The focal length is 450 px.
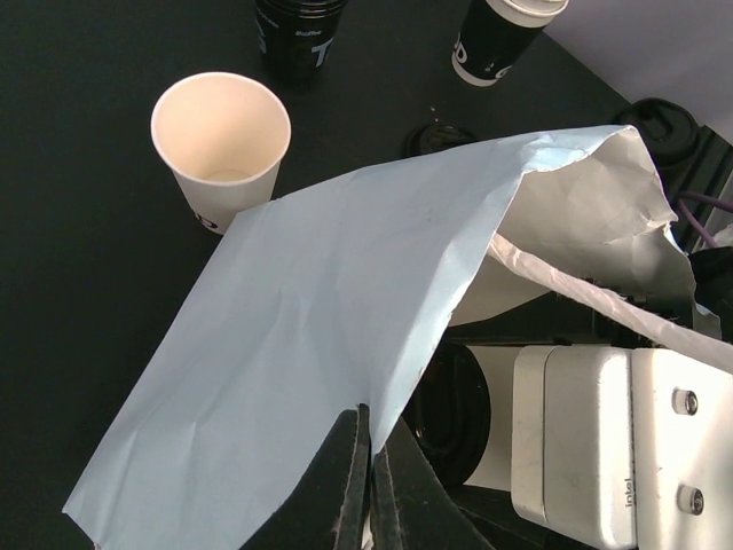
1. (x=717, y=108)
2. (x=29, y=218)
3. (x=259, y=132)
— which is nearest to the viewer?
(x=259, y=132)

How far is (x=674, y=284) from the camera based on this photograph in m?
0.162

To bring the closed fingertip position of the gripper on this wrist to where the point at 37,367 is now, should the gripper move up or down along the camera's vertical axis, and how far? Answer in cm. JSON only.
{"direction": "down", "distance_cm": 3.1}

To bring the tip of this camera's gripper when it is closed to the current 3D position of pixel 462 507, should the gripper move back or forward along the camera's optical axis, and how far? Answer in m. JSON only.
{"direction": "forward", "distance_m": 0.088}

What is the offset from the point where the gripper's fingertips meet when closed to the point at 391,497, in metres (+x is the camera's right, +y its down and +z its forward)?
(0.002, -0.005, -0.038)

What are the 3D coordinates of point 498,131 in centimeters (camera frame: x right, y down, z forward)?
(14.6, -16.3, 49.8)

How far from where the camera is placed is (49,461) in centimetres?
30.4

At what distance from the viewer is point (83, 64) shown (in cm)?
40.4

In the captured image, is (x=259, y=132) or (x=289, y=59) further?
(x=289, y=59)

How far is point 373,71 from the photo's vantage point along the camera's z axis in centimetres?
48.3

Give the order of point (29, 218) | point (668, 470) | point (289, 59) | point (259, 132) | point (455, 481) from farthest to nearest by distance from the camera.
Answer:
point (289, 59)
point (29, 218)
point (259, 132)
point (455, 481)
point (668, 470)

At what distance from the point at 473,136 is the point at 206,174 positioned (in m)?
0.265

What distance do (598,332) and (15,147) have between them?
0.444 meters

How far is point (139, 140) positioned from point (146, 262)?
0.116m

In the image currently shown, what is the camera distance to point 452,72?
1.674 ft

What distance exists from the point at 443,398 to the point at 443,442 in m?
0.020

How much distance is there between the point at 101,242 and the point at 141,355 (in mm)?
99

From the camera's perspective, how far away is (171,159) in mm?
297

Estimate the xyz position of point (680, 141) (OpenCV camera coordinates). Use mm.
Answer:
(310, -135, 439)

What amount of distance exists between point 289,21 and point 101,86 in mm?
182

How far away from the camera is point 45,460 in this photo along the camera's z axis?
30.4cm

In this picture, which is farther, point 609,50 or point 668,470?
point 609,50

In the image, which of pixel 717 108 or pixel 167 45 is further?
pixel 717 108

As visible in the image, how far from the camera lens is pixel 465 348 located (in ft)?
0.702

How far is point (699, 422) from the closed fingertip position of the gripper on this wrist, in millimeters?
71

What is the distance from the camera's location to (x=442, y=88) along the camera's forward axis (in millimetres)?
499

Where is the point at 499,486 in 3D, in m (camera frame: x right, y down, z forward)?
(0.058, 0.092, 0.197)
